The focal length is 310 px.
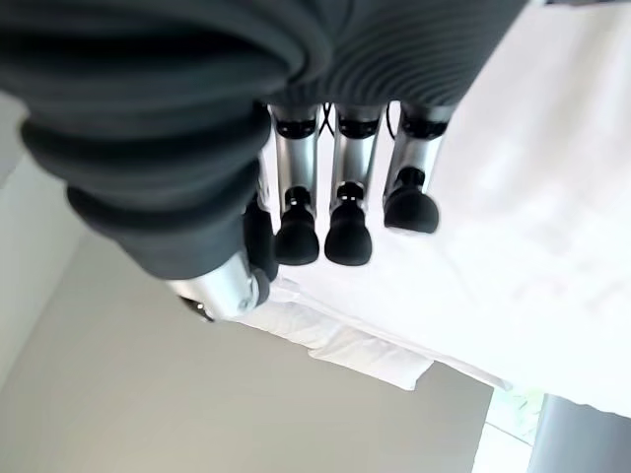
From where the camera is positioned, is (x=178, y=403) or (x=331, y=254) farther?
(x=178, y=403)

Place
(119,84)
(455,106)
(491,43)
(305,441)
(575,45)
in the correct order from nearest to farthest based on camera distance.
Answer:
1. (119,84)
2. (491,43)
3. (455,106)
4. (575,45)
5. (305,441)

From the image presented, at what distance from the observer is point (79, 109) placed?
0.045 m

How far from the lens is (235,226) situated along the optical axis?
0.071m

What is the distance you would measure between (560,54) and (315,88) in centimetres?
17.3

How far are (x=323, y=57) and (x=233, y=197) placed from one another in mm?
32

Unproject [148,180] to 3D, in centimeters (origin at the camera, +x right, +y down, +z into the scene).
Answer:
(-2.5, -1.1, 5.1)

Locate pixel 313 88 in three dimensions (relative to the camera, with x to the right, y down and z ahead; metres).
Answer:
(0.003, -0.040, 0.076)

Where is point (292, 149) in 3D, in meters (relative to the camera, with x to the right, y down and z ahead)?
(-0.003, -0.039, 0.118)

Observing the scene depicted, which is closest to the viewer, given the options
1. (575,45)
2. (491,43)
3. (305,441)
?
(491,43)

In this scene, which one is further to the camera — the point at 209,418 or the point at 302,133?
the point at 209,418

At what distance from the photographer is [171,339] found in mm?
991

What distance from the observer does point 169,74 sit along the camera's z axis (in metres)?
0.042

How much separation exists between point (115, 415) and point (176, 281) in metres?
1.140

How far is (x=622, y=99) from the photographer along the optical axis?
16.1cm

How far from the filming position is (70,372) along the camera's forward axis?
39.01 inches

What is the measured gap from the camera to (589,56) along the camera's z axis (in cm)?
15.6

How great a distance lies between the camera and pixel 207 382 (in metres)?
0.967

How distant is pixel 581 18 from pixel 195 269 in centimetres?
21.3

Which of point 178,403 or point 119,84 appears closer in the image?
point 119,84

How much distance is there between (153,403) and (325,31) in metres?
1.134

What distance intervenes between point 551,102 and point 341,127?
15.2 cm

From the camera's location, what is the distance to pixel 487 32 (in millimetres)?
63
